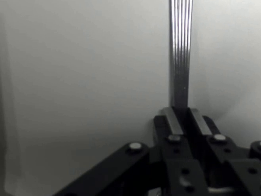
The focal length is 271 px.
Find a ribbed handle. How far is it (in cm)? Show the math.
Pixel: (181, 24)
Edges: (169, 34), (191, 35)
Apparent size = sqrt((191 - 169)**2 + (35 - 34)**2) = 22 px
True size ~ 1.3 cm
Distance from the camera = focal length * true size / apparent size = 271 * 1.3 / 22 = 16.0 cm
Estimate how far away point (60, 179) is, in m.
0.190
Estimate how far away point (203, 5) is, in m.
0.158
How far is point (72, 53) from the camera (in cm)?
17.4
